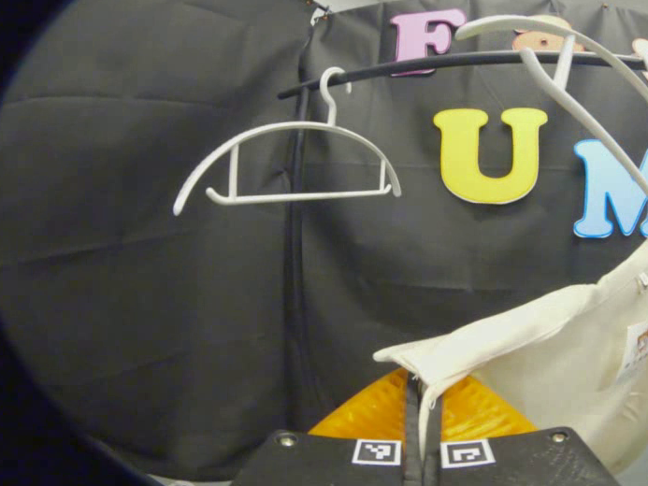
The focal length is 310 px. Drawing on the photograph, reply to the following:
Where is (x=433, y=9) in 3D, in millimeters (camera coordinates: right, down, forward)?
(298, -944, 703)

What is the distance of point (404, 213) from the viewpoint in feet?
2.562

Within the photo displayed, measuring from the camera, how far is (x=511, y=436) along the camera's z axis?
6.4 centimetres

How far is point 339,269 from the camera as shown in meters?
0.911

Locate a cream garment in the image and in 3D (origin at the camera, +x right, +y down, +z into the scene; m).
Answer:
[571,344], at (0.151, 0.083, 0.134)

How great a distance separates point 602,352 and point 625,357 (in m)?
0.028

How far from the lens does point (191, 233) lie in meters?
0.780

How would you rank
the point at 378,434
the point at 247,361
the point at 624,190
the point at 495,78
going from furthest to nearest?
the point at 247,361, the point at 495,78, the point at 624,190, the point at 378,434

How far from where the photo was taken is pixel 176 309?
0.735 meters

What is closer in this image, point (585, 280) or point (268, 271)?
point (585, 280)

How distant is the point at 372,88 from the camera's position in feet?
2.733

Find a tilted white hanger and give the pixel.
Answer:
[618,155]

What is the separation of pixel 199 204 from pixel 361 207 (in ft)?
1.545

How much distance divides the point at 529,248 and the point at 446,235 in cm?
21.9

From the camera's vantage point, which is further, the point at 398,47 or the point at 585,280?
the point at 398,47

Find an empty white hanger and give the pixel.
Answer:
(291, 157)

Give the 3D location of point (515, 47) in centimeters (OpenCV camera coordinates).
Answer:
(52.3, -68.4, 57.7)

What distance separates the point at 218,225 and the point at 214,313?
0.924 feet

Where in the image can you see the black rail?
(478,59)

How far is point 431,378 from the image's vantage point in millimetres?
108

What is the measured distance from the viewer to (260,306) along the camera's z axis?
0.922 metres
